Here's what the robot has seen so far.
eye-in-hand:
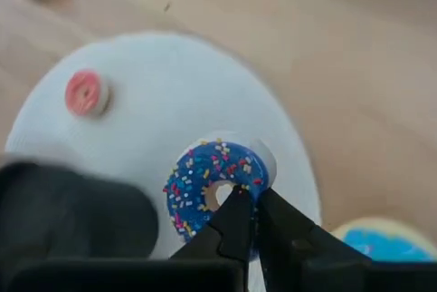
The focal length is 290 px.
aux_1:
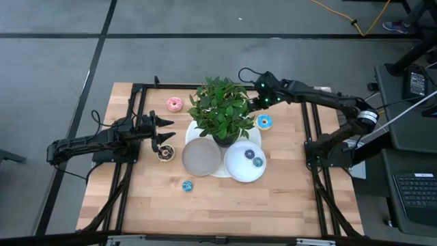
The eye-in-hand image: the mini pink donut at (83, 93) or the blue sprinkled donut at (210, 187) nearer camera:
The blue sprinkled donut
